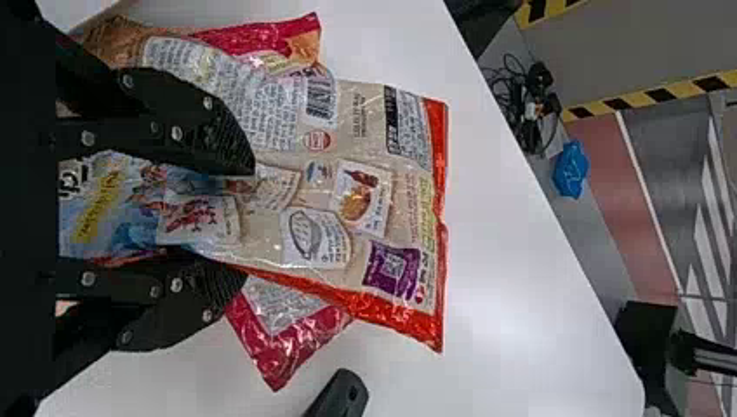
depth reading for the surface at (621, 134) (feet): 10
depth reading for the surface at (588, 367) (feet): 2
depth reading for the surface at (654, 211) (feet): 11
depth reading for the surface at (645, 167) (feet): 11
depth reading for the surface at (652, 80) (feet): 6
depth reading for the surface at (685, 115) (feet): 15
